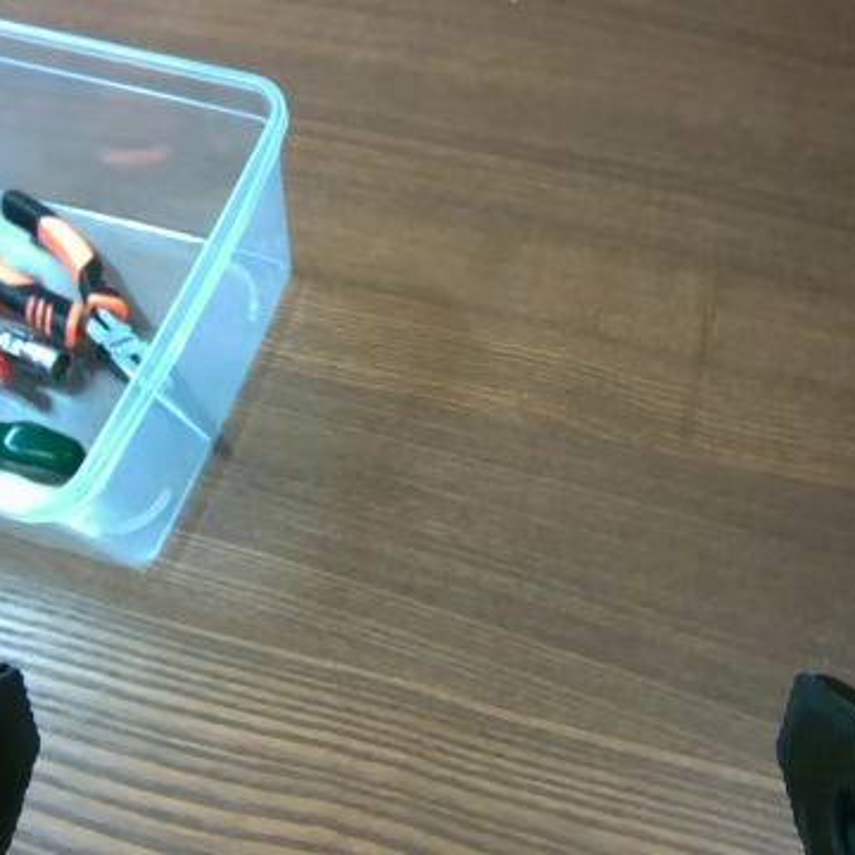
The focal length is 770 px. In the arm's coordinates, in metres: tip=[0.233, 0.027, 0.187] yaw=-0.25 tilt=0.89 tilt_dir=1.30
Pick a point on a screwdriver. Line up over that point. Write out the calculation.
Screwdriver: at (24, 442)
Spot straight below the gripper: (398, 772)
Error right in the picture: about -0.154 m
Error up in the picture: about 0.121 m
Picture right, in the arm's axes = (cos(yaw), sin(yaw)) = (cos(-0.25), sin(-0.25)) = (0.969, -0.247)
Picture up, in the arm's axes = (-sin(yaw), cos(yaw)) = (0.247, 0.969)
Move = error right * picture right + error up * picture up = -0.154 * (0.969, -0.247) + 0.121 * (0.247, 0.969) = (-0.119, 0.155) m
Goal = tip + move = (0.233, 0.027) + (-0.119, 0.155) = (0.114, 0.182) m
Length of the move = sqrt((-0.119)^2 + 0.155^2) = 0.195 m
Lined up before the move (within 0.02 m)? 0.195 >= 0.02, so no
